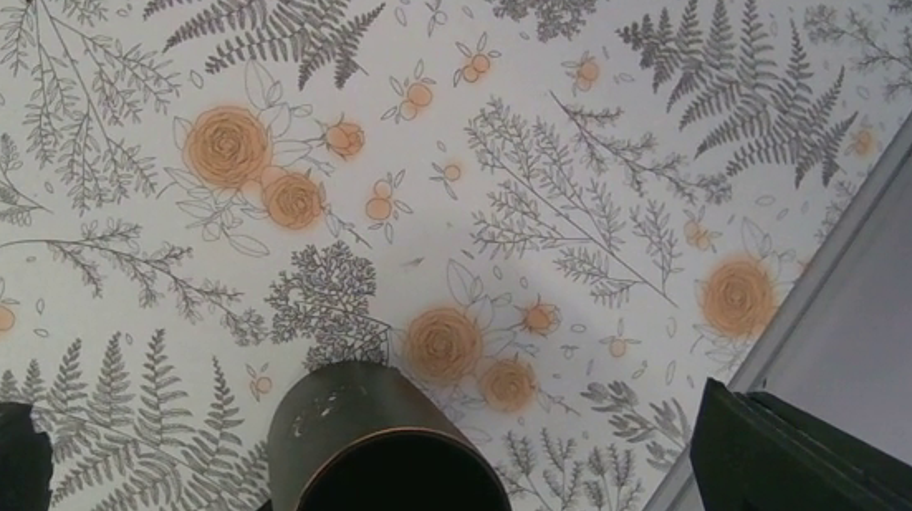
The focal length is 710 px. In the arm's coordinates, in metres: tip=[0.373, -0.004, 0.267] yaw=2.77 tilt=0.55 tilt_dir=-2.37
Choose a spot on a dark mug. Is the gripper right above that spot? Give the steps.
Dark mug: at (346, 440)
Spot straight below the gripper: (262, 285)
Offset right in the image ≈ 0.022 m
Offset up in the image ≈ -0.045 m
Image right, in the arm's axes = (cos(yaw), sin(yaw)) = (cos(2.77), sin(2.77)) = (-0.932, 0.363)
Image up, in the arm's axes = (-sin(yaw), cos(yaw)) = (-0.363, -0.932)
Move = offset right × image right + offset up × image up = 0.022 × (-0.932, 0.363) + (-0.045) × (-0.363, -0.932) = (-0.004, 0.050) m
New position = tip + move = (0.373, -0.004) + (-0.004, 0.050) = (0.369, 0.046) m
Distance to move = √((-0.004)² + 0.050²) = 0.050 m
Lined up (within 0.02 m)? 0.050 ≥ 0.02, so no
